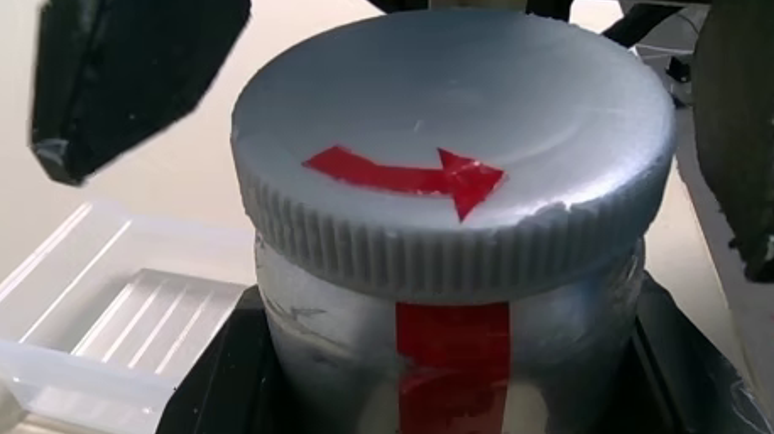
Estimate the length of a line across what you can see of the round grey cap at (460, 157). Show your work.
True span ≈ 5.3 cm
Edge pixels: (235, 157), (671, 157)
Apparent span = 671 - 235 = 436 px
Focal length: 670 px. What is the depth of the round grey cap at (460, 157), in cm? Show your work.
Distance from the camera = focal length * true span / apparent span = 670 * 5.3 / 436 = 8.1 cm
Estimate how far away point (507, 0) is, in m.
0.13
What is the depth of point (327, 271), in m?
0.08
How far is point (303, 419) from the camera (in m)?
0.11
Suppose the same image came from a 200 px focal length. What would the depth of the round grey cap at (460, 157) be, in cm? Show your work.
Distance from the camera = focal length * true span / apparent span = 200 * 5.3 / 436 = 2.4 cm
